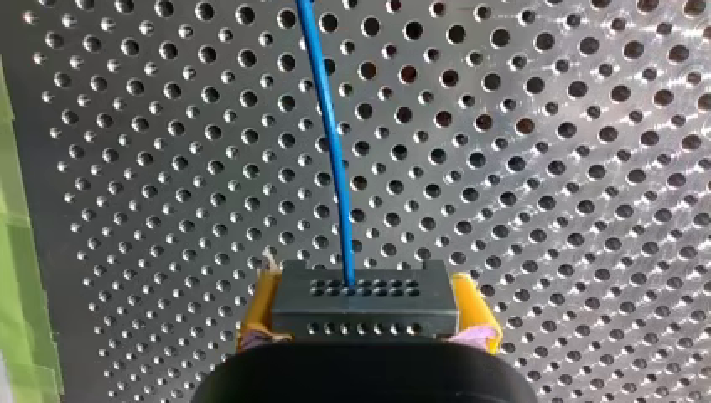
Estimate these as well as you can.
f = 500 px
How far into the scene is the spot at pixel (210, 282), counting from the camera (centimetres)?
Approximately 31.8 cm.

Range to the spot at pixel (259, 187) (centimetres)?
Around 28.4 cm.

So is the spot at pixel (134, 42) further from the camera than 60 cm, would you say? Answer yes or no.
No.

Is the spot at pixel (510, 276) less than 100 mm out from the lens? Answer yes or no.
No.

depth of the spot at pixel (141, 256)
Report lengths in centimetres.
Roughly 31.4 cm from the viewpoint.

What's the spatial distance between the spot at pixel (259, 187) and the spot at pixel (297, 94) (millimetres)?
Approximately 58 mm.

